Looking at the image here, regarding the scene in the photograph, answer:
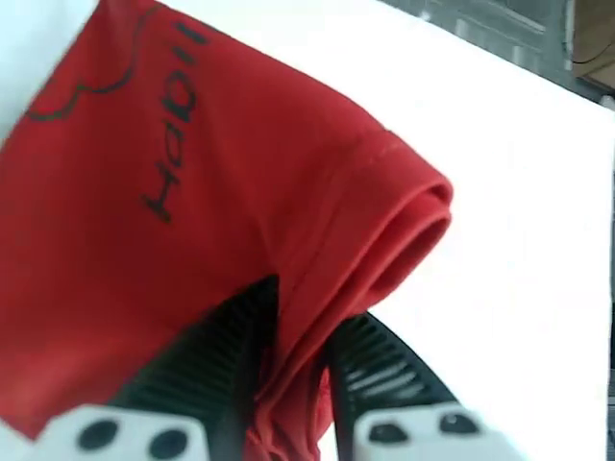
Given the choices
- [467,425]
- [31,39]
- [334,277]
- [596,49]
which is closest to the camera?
[467,425]

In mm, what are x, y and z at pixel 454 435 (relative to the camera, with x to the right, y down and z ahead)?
(23, 35, 74)

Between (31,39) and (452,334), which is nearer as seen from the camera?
(31,39)

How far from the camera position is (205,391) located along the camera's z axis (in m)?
0.088

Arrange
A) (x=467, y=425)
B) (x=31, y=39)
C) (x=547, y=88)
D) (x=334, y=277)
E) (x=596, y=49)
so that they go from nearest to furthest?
(x=467, y=425)
(x=334, y=277)
(x=31, y=39)
(x=547, y=88)
(x=596, y=49)

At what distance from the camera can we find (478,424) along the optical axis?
76 mm

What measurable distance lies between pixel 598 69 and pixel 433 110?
1.341m

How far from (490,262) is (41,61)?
1.027 feet

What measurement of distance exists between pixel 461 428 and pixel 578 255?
0.345m

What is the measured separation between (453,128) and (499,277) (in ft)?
0.385

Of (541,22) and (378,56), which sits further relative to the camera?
(541,22)

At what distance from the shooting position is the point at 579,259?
1.188ft

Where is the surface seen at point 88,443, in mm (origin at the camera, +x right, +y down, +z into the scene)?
(-38, 35, 72)

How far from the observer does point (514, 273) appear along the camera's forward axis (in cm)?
33.2

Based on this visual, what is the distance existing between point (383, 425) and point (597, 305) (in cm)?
36.3

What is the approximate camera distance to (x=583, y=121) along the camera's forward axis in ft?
1.269

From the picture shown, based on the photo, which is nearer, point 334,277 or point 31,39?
point 334,277

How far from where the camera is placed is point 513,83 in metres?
0.360

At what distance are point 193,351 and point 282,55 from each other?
0.762ft

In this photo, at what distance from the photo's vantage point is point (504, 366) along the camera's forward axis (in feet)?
1.039

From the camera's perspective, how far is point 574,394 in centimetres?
33.9

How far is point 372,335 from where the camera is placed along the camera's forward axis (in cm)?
10.7

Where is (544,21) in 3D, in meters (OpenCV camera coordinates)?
(0.728, -0.670, 1.388)
